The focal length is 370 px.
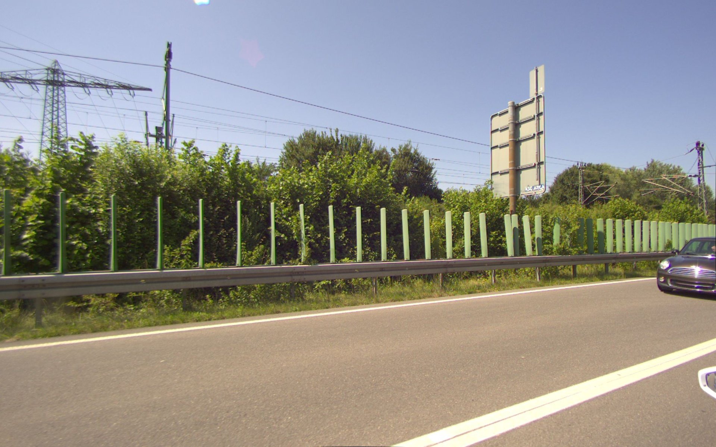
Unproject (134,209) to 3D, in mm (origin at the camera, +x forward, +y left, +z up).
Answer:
(8155, 5032, 357)

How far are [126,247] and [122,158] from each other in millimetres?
2003

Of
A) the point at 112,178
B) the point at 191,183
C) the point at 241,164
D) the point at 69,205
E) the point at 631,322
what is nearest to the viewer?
the point at 631,322

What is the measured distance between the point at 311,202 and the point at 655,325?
8287 millimetres

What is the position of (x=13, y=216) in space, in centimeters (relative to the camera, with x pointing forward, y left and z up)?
(709, 671, 18)

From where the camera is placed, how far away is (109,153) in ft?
25.9

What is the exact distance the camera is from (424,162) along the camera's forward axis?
50174 mm

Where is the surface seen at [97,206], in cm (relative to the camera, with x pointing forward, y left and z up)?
(798, 572, 41)

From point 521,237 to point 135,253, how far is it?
11992mm

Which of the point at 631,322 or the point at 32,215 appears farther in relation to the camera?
the point at 32,215

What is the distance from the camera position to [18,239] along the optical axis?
7170 millimetres

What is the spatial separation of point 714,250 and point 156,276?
1324 centimetres

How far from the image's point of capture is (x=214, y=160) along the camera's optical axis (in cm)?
969

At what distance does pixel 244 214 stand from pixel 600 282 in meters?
10.0

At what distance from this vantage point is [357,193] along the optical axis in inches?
451

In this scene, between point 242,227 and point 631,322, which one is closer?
point 631,322

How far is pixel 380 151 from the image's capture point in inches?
1958

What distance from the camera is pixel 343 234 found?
36.6ft

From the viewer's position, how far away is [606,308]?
6974 mm

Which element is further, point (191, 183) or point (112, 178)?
point (191, 183)

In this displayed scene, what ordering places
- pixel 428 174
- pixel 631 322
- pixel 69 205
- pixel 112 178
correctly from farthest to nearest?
pixel 428 174 → pixel 112 178 → pixel 69 205 → pixel 631 322

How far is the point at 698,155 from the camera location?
134ft

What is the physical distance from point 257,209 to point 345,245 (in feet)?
8.90
